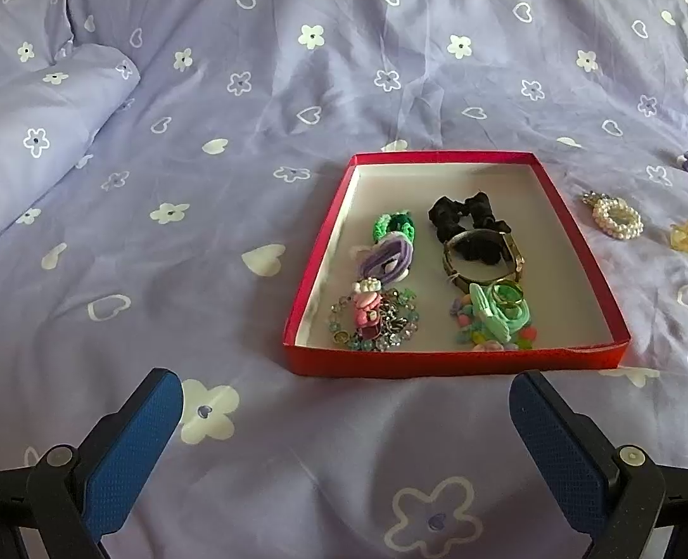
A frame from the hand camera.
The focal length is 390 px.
**Question:** Kindly provide the distance between the red tray near (453, 361) and the black scrunchie near (471, 208). I need it in millimetres. Digits only.
**Answer:** 171

**Question:** How far from the camera would you say the watch near (482, 257) is in millimetres? Digits only.
**Answer:** 301

**Question:** How far is the spot at pixel (14, 260) to the watch near (482, 257) in millimetres? Digits only.
**Answer:** 483

**Question:** What's the depth to the black scrunchie near (471, 208) in millimetres? Digits only.
**Answer:** 327

